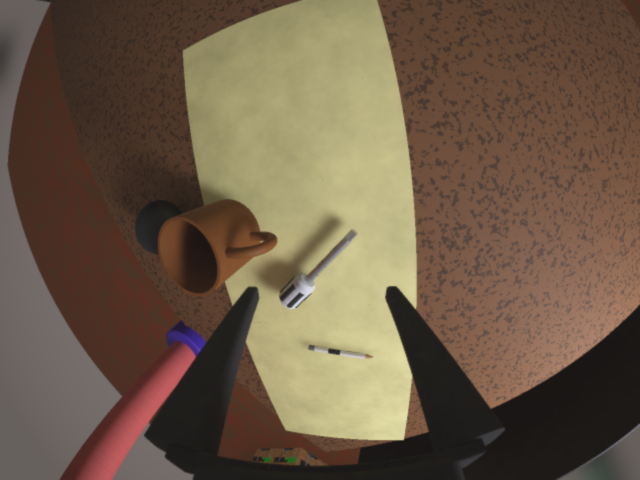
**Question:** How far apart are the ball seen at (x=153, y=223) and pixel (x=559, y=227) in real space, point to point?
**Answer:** approximately 17.5 inches

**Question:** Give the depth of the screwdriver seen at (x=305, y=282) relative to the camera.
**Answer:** approximately 10.1 inches

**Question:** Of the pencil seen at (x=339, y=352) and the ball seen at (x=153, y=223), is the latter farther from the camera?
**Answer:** no

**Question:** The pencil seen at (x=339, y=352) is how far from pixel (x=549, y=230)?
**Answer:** approximately 11.2 inches

